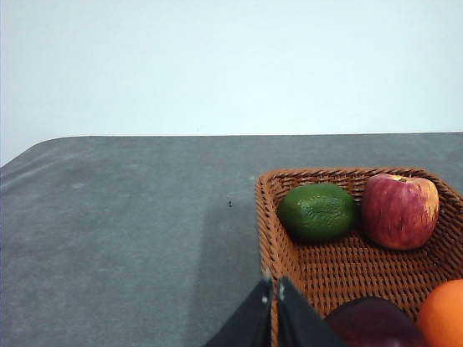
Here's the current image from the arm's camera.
Which half of the photo, left or right, would you crop off to get rid of the red-and-yellow apple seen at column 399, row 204? Right.
Suppose the red-and-yellow apple moved straight down the image without any sideways drift. Would it end up in the right half of the frame? Yes.
Is the basket seen at column 346, row 269 neither left of the centre nor in the exact middle of the photo? Yes.
